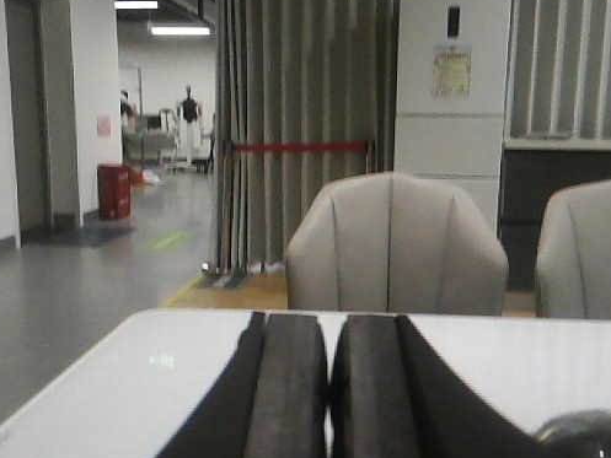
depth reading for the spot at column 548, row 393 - 0.7 m
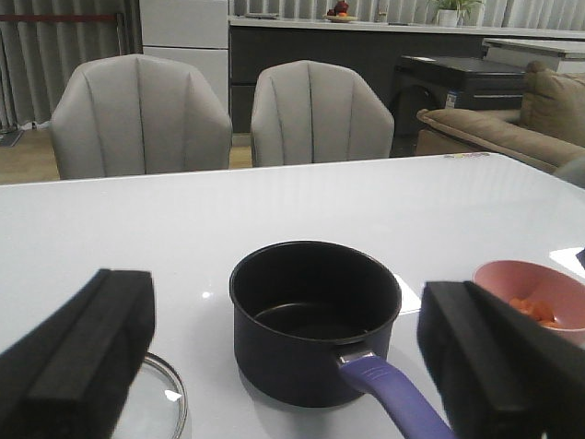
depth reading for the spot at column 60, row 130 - 1.2 m
